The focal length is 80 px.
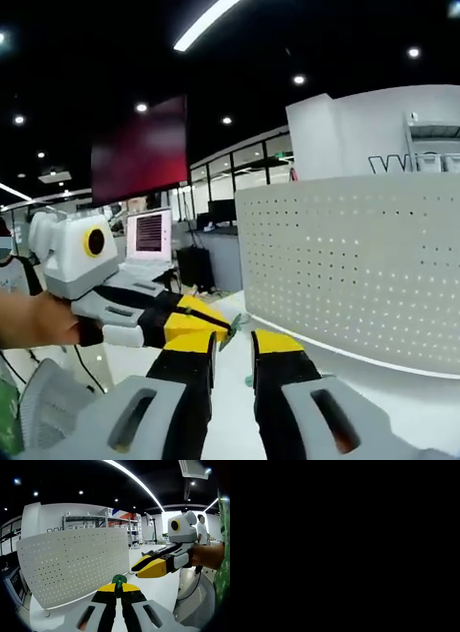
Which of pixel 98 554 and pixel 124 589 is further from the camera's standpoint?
pixel 98 554

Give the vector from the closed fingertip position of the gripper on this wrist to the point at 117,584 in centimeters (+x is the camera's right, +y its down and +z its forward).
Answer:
(0.3, 0.9, -1.2)

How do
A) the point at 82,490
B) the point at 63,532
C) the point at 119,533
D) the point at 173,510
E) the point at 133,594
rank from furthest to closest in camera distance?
the point at 173,510 > the point at 82,490 > the point at 119,533 > the point at 63,532 > the point at 133,594

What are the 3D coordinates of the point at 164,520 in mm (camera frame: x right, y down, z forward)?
(3544, -2055, 4621)

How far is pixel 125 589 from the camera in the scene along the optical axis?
8.2 centimetres

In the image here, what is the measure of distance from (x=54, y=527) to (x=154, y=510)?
6.09 meters

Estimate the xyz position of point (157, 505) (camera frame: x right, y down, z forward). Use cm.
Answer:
(277.3, -286.1, 408.5)

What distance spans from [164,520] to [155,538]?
13.057 feet

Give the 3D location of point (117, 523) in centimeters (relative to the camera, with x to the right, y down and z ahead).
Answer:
(-0.3, -130.0, 388.0)

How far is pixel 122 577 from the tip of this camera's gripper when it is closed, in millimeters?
12

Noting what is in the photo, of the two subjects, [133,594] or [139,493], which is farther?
[139,493]

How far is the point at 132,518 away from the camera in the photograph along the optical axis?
494.1 centimetres

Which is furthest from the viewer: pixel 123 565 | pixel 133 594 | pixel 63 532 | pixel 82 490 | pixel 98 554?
pixel 82 490

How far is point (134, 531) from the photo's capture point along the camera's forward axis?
4.17m

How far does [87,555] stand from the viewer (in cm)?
36.3

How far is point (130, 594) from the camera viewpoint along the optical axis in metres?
0.07

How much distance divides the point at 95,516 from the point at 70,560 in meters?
2.46

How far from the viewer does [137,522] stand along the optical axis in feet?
15.35

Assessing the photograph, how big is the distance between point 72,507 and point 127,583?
10.011ft

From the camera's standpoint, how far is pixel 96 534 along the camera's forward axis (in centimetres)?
39.2

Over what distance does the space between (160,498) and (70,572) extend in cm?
472.9

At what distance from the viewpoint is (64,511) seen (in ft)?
6.65

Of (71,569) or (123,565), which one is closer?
(71,569)

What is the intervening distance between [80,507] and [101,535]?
291.4 cm

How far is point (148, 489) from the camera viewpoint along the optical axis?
70.90 inches

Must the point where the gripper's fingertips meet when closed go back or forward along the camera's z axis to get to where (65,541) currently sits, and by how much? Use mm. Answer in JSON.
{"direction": "forward", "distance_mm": 155}

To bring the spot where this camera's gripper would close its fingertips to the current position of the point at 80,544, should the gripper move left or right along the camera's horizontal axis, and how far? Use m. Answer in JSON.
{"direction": "left", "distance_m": 0.170}
